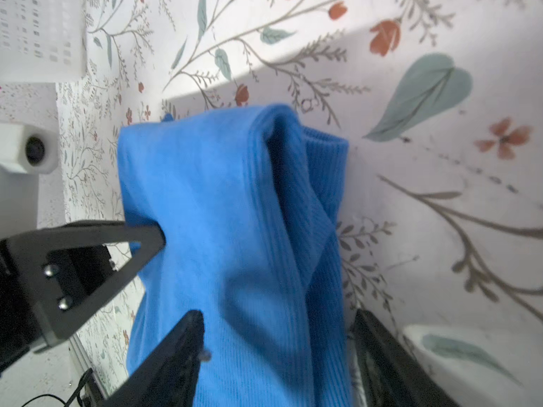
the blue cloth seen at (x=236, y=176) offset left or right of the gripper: 1.5 centimetres to the left
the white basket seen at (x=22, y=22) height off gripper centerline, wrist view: 12.6 centimetres up
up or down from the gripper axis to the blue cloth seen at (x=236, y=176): up
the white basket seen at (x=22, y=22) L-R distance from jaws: 29.5 centimetres to the left
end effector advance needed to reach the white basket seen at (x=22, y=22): 26.7 centimetres
